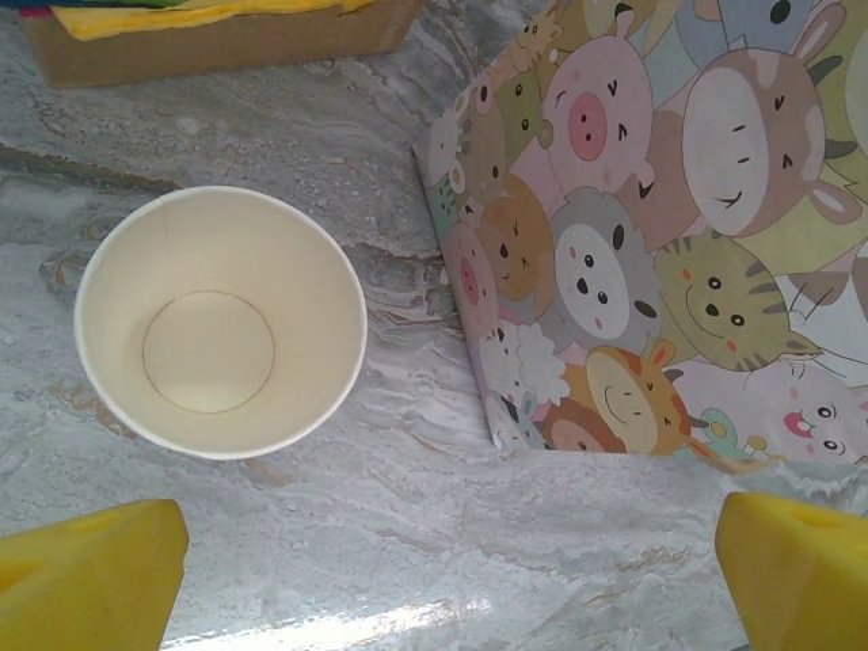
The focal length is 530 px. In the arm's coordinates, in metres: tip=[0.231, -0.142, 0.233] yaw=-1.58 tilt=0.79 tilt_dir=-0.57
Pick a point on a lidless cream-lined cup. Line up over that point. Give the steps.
Lidless cream-lined cup: at (220, 322)
Spot straight below the gripper: (256, 464)
Gap right in the image ≈ -0.026 m
Gap up in the image ≈ 0.071 m
Image right, in the arm's axes = (cos(yaw), sin(yaw)) = (cos(-1.58), sin(-1.58)) = (-0.009, -1.000)
Image up, in the arm's axes = (-sin(yaw), cos(yaw)) = (1.000, -0.009)
Move = gap right * image right + gap up * image up = -0.026 * (-0.009, -1.000) + 0.071 * (1.000, -0.009) = (0.071, 0.025) m
Goal = tip + move = (0.231, -0.142) + (0.071, 0.025) = (0.302, -0.117) m
Length of the move = sqrt(0.071^2 + 0.025^2) = 0.075 m
Lined up to begin with (within 0.02 m)? 0.075 >= 0.02, so no
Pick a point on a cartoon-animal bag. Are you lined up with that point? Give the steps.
Cartoon-animal bag: at (651, 231)
Spot straight below the gripper: (256, 464)
Gap right in the image ≈ 0.110 m
Gap up in the image ≈ 0.090 m
Image right, in the arm's axes = (cos(yaw), sin(yaw)) = (cos(-1.58), sin(-1.58)) = (-0.009, -1.000)
Image up, in the arm's axes = (-sin(yaw), cos(yaw)) = (1.000, -0.009)
Move = gap right * image right + gap up * image up = 0.110 * (-0.009, -1.000) + 0.090 * (1.000, -0.009) = (0.089, -0.111) m
Goal = tip + move = (0.231, -0.142) + (0.089, -0.111) = (0.320, -0.253) m
Length of the move = sqrt(0.089^2 + (-0.111)^2) = 0.142 m
Lined up (within 0.02 m)? 0.142 >= 0.02, so no
